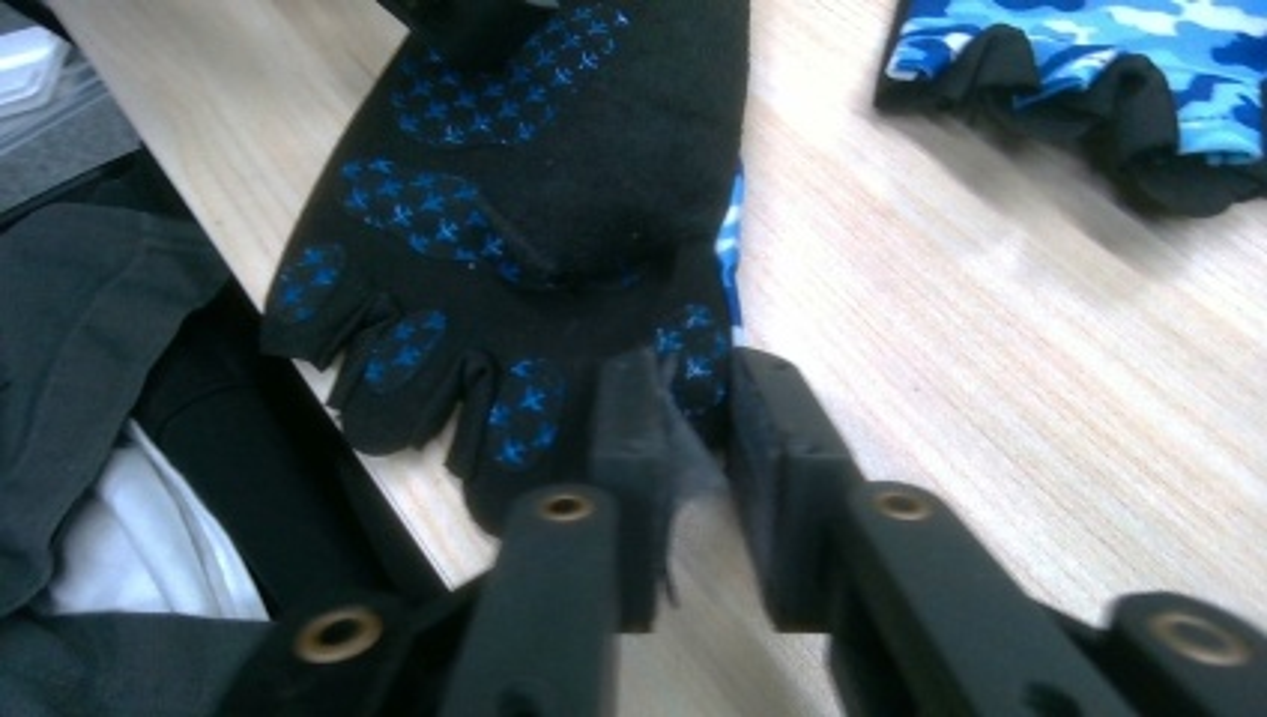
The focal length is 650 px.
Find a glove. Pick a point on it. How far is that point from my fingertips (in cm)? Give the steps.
Where the fingertips would meet: at (683, 396), depth: about 11.2 cm
Glove: at (500, 258), depth: about 9.8 cm
Ahead = object depth - fingertip depth = 9.8 - 11.2 = -1.4 cm
Right of the fingertips: about -2.9 cm
Down from the fingertips: about -2.1 cm
Distance = sqrt(ahead^2 + right^2 + down^2) = sqrt((-1.4)^2 + (-2.9)^2 + (-2.1)^2) = 3.8 cm
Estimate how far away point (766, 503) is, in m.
0.072
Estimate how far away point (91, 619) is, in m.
0.189
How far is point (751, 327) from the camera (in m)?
0.120
